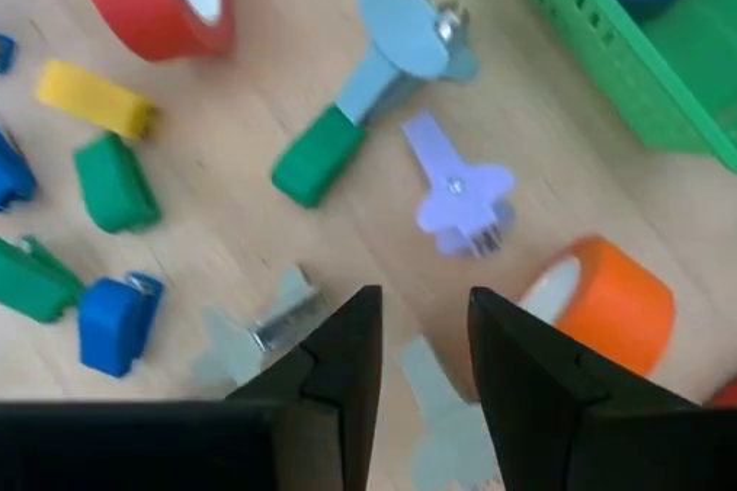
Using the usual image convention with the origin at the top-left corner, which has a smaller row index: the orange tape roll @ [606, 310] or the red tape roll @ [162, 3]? the red tape roll
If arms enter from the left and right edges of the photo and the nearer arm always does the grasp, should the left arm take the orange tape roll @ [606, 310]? no
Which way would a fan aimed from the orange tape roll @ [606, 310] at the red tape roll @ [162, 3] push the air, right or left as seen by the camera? left
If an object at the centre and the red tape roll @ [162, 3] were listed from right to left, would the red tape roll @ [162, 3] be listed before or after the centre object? after
